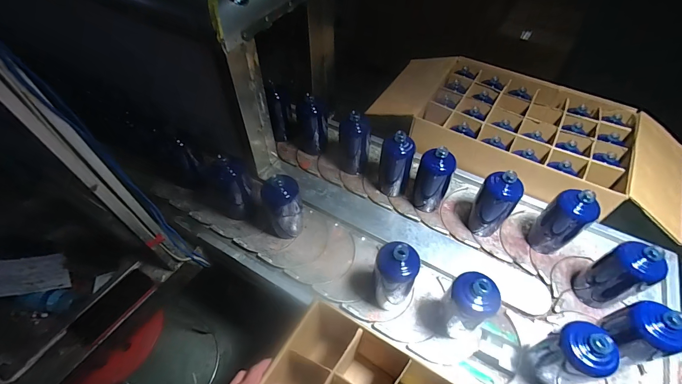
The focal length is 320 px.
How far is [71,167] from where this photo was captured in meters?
0.482

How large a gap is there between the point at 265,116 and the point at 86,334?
610mm

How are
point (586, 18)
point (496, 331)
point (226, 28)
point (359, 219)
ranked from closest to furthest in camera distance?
point (226, 28) < point (496, 331) < point (359, 219) < point (586, 18)

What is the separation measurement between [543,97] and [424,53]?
1.254 meters

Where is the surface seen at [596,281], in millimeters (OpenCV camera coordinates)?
(530, 186, 672)

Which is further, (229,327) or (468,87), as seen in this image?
(229,327)

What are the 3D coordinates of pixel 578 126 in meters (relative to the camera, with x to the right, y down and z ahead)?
(0.661, -0.183, 0.906)

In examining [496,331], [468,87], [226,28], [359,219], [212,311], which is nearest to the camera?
[226,28]

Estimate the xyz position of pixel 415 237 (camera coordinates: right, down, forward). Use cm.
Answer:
(18.1, 10.9, 78.3)

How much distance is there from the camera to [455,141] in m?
0.907

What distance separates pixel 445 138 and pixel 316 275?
1.692 feet

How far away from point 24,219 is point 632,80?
7.535 ft

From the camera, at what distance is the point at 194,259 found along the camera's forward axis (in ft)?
2.629

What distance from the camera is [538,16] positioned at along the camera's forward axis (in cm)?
164.5

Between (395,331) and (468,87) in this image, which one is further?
(468,87)

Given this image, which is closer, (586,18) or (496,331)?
(496,331)

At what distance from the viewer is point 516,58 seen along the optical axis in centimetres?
179.3

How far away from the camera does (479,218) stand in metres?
0.773

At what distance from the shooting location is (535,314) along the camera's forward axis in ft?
2.223

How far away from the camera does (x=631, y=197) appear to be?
0.730 m

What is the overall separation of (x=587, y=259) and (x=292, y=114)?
32.88 inches

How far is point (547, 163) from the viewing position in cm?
82.5

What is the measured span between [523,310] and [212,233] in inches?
28.51
